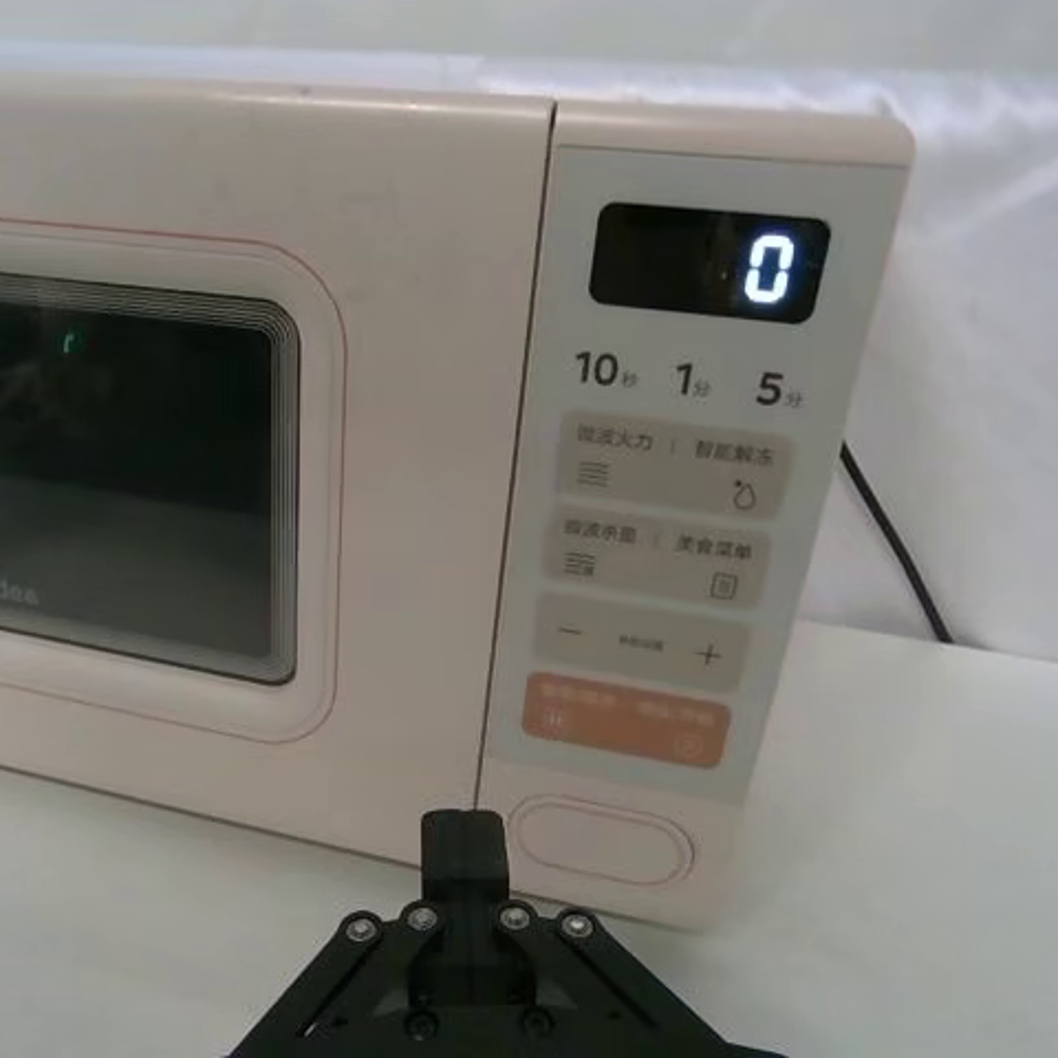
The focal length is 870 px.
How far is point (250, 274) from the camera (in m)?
0.234
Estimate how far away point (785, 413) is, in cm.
21.3
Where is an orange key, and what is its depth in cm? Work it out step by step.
Position in the image: (624, 724)
Endpoints: (526, 700), (723, 738)
Size in pixels = sqrt((723 - 526)**2 + (738 - 700)**2) = 201 px
True size ~ 5.7 cm
Depth = focal length * true size / size in pixels = 870 * 5.7 / 201 = 24.7 cm
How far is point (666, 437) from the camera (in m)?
0.222
